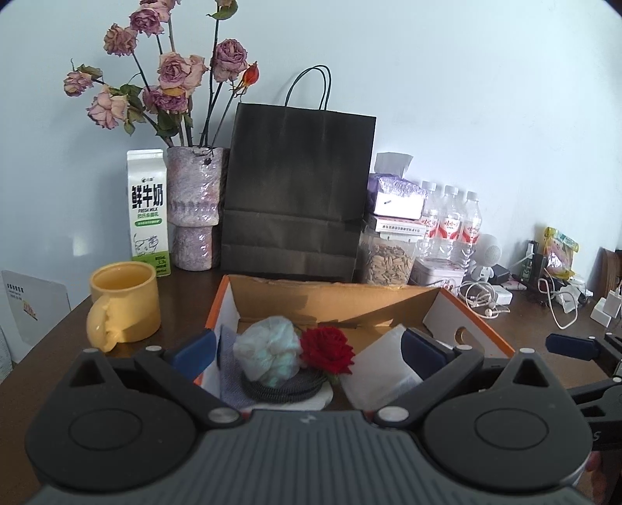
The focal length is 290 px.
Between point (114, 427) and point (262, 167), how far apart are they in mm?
492

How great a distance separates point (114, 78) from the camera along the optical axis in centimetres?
47.7

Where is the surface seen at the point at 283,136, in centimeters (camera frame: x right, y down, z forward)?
(-4.5, -21.7, 48.1)

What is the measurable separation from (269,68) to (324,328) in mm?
531

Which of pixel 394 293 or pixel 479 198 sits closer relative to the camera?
pixel 394 293

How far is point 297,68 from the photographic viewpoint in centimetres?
51.3

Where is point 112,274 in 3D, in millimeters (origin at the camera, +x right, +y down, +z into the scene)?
(-274, 20, 338)

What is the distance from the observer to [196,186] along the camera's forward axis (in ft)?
1.567

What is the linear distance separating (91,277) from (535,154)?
101.5 centimetres

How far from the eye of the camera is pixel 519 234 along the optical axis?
0.671 metres

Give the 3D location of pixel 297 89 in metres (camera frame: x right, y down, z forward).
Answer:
(-0.024, -0.352, 0.529)

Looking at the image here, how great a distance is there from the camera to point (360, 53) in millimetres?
505

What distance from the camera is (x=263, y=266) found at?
1.781 feet

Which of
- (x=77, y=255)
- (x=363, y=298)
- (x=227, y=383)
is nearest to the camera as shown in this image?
(x=227, y=383)

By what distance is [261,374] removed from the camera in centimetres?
23.7

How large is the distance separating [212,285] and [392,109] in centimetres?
51.6

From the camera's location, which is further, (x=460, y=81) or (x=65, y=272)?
(x=65, y=272)

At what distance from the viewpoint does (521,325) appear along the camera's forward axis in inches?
18.27

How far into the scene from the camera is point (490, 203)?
0.636 metres

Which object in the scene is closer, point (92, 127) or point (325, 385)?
point (325, 385)

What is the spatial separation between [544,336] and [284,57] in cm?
78.0

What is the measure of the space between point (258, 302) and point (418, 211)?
32.9 centimetres

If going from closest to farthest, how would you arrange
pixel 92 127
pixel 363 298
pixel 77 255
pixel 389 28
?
pixel 363 298 < pixel 389 28 < pixel 92 127 < pixel 77 255
